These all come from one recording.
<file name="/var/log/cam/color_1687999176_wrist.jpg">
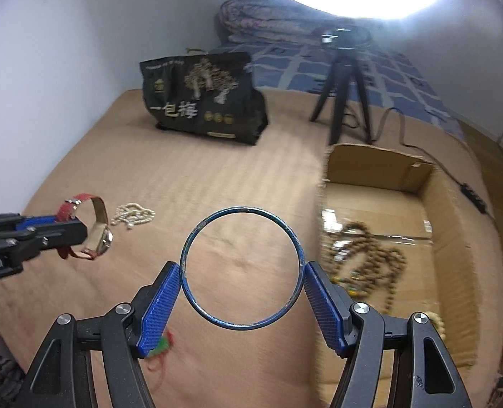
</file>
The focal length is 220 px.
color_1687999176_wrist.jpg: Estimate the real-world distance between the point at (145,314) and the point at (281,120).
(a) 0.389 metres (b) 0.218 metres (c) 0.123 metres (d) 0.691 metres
a
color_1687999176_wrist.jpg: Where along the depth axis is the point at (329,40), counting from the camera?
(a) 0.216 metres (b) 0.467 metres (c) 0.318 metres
a
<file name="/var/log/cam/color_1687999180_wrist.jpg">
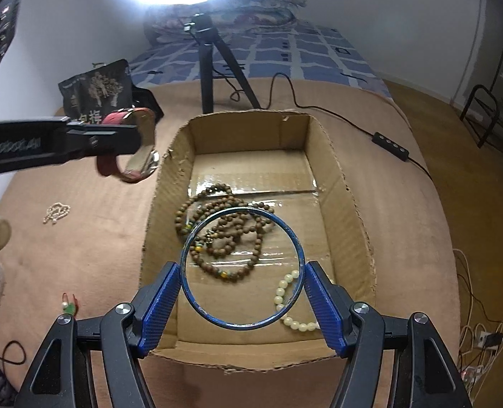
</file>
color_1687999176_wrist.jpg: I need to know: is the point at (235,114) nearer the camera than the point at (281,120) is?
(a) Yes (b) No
a
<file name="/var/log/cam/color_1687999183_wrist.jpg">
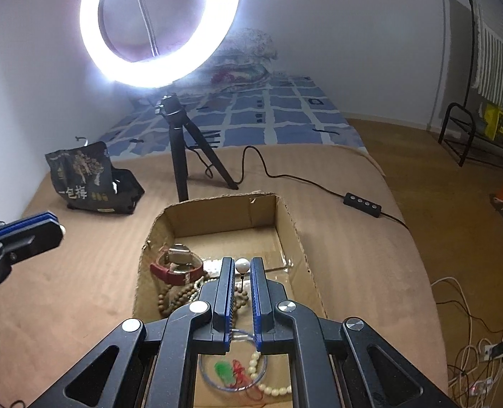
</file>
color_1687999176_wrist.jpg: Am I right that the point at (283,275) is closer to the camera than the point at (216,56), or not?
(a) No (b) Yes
b
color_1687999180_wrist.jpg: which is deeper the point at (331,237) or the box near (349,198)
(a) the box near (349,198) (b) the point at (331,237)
b
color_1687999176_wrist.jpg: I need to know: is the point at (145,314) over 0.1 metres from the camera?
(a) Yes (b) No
b
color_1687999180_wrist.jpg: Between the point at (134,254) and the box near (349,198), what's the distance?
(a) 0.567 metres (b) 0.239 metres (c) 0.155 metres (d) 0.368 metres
b
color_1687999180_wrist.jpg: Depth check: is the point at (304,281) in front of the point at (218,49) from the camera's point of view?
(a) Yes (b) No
a
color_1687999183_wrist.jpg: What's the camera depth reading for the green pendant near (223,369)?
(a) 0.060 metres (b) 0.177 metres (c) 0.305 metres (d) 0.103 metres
b
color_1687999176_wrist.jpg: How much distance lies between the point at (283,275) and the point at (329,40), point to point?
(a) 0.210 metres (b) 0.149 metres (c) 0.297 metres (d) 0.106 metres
c
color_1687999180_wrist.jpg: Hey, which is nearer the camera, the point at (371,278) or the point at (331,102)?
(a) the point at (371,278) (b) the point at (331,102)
a
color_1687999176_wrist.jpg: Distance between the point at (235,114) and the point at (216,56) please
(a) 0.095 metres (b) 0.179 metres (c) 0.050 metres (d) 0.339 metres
a
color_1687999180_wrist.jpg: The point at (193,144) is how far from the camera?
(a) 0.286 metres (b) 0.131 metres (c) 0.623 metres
a
